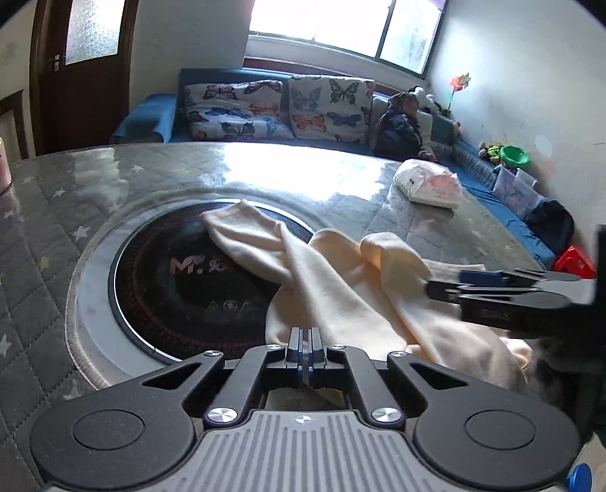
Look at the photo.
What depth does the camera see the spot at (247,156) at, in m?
Roughly 0.475 m.
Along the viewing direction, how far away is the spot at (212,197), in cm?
Roughly 36.0 cm.
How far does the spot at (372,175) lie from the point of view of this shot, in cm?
Roughly 53.4 cm.
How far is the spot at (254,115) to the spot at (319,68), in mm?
Roughly 985 mm.
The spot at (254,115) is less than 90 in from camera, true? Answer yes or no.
Yes.
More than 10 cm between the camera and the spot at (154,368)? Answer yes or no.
Yes.
